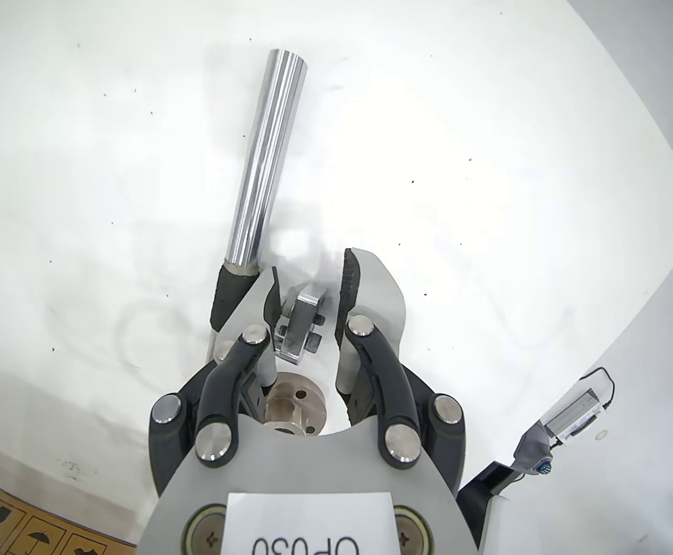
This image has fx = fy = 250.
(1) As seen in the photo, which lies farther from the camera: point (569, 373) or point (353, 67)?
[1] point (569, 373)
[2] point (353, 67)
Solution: 1
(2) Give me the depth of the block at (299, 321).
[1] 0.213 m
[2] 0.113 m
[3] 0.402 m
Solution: 2
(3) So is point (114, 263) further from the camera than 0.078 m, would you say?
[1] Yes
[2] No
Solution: 1
